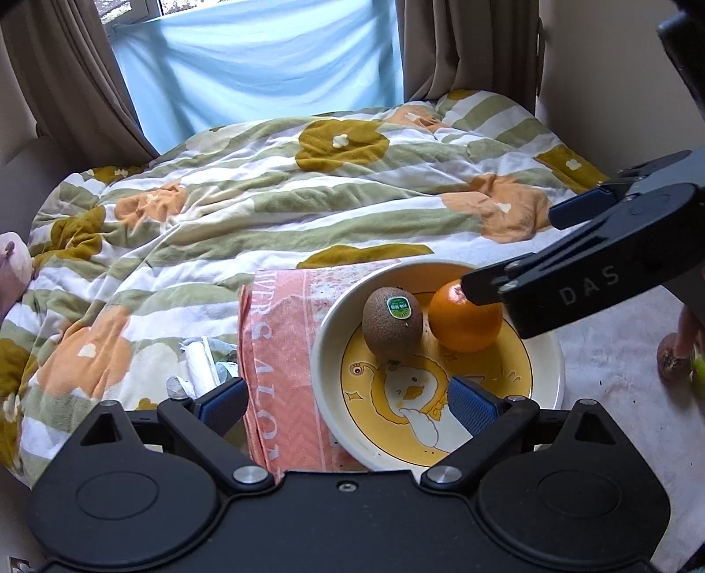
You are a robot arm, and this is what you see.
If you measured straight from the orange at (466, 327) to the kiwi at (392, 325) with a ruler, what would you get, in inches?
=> The 3D distance between the orange at (466, 327) and the kiwi at (392, 325) comes to 2.2 in.
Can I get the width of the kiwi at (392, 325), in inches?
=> Measured across, the kiwi at (392, 325) comes to 1.9 in.
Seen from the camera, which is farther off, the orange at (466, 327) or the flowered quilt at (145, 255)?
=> Between the orange at (466, 327) and the flowered quilt at (145, 255), the more distant from the lens is the flowered quilt.
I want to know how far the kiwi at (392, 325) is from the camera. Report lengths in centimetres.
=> The camera is separated from the kiwi at (392, 325) by 24.7 cm.
